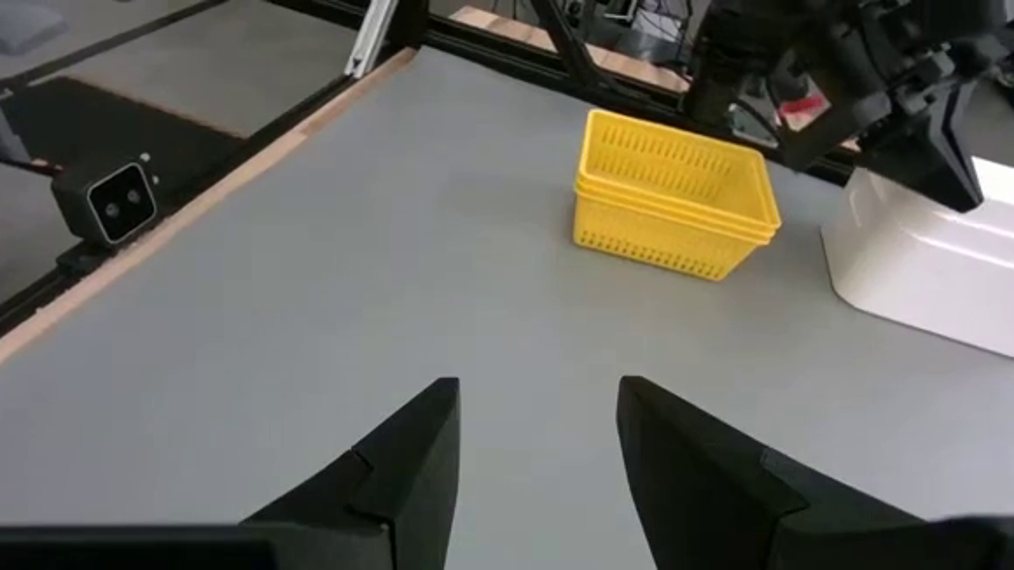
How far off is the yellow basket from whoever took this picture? 41 cm
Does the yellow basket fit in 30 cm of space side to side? yes
